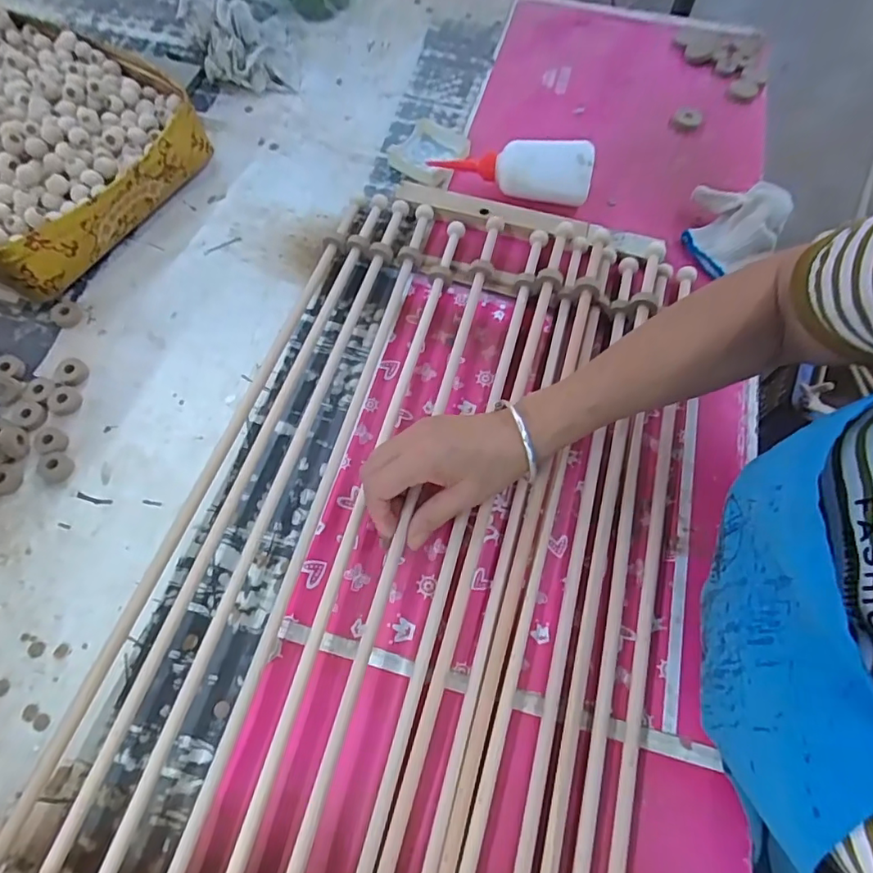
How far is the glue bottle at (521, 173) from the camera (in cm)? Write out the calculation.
Opposite edges: (426, 164), (594, 164)
Real size ~ 18.5 cm
Size in the image = 594 - 426 = 168 px
Focal length ~ 540 px
Distance from the camera = focal length * real size / size in the image = 540 * 18.5 / 168 = 59.5 cm
